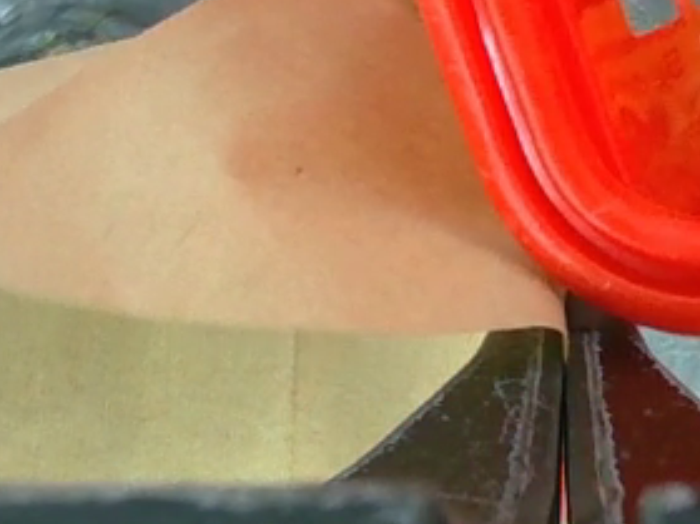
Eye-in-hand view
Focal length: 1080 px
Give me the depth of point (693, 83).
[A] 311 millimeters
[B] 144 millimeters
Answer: [B]
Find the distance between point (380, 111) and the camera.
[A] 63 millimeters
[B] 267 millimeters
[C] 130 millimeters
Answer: [C]
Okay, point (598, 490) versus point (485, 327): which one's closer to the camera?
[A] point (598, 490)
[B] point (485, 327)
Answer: [A]
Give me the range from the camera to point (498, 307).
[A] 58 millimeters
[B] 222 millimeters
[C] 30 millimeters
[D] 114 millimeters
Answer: [D]
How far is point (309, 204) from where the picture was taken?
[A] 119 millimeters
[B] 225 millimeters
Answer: [A]
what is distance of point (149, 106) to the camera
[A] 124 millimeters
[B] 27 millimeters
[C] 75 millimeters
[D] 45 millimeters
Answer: [A]
